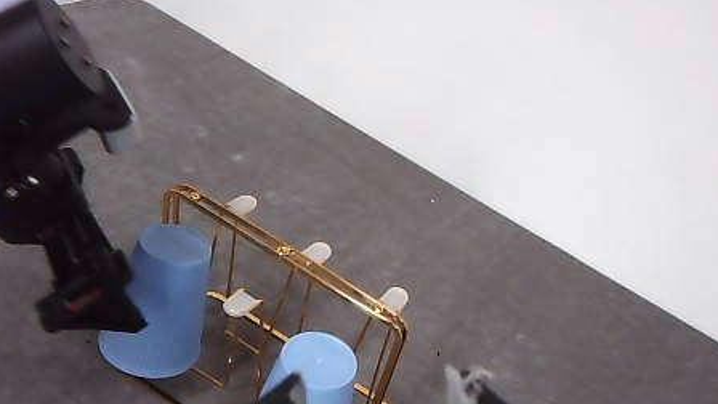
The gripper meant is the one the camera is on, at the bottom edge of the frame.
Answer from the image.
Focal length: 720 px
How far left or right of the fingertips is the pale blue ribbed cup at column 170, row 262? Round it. Left: 16 centimetres.
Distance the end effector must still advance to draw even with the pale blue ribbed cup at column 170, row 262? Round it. 36 centimetres.
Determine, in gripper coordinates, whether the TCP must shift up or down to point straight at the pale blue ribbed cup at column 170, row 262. Down.
